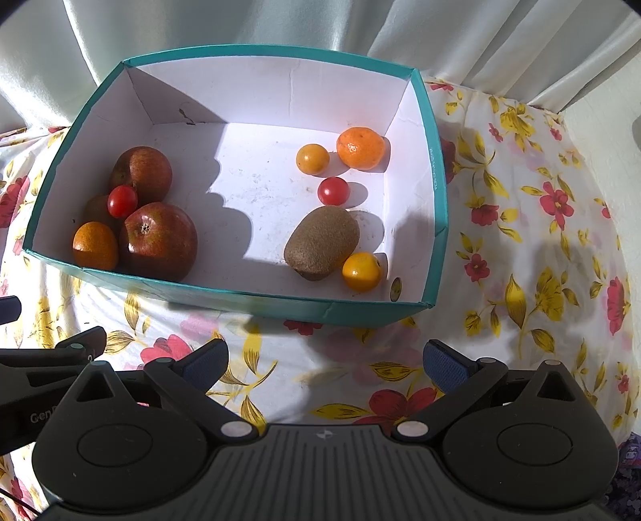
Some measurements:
| the spot at pixel (x=113, y=166) z-depth | 23.9 cm. |
| the spot at pixel (x=375, y=85) z-depth | 23.0 cm. |
| the spot at pixel (x=157, y=45) z-depth | 22.8 cm. |
| the spot at pixel (x=300, y=272) z-depth | 23.8 cm. |
| the spot at pixel (x=380, y=58) z-depth | 31.1 cm. |
| the spot at pixel (x=183, y=486) z-depth | 3.4 cm. |
| depth reading for the spot at pixel (x=276, y=213) | 27.2 cm. |
| Euclidean distance the spot at pixel (x=276, y=213) to the spot at pixel (x=300, y=272) | 6.9 cm. |
